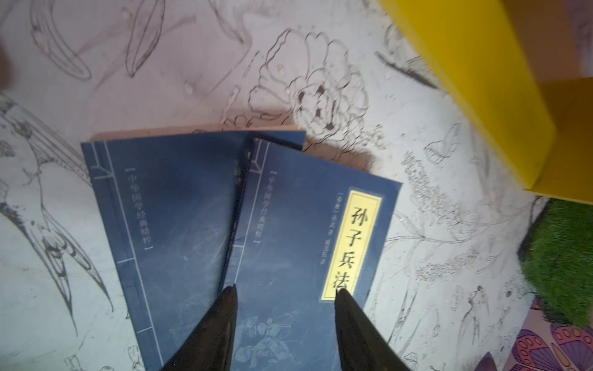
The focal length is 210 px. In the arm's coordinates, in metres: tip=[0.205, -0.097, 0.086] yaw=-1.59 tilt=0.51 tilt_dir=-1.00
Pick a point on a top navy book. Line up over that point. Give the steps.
Top navy book: pixel (316, 213)
Going straight down, the gripper lands at: (248, 245)
Error right in the picture ~ 0.051 m
Error up in the picture ~ 0.017 m
Picture right, in the arm's axes = (cos(yaw), sin(yaw)) = (cos(-1.59), sin(-1.59)) = (-0.019, -1.000)
Picture up, in the arm's axes = (-sin(yaw), cos(yaw)) = (1.000, -0.019)
Move = error right * picture right + error up * picture up = 0.051 * (-0.019, -1.000) + 0.017 * (1.000, -0.019) = (0.016, -0.051) m
Target = tip + move = (0.205, -0.097) + (0.016, -0.051) = (0.221, -0.148) m
Length of the move = sqrt(0.016**2 + (-0.051)**2) = 0.053 m
Lined up already (within 0.02 m)? 0.053 >= 0.02, so no
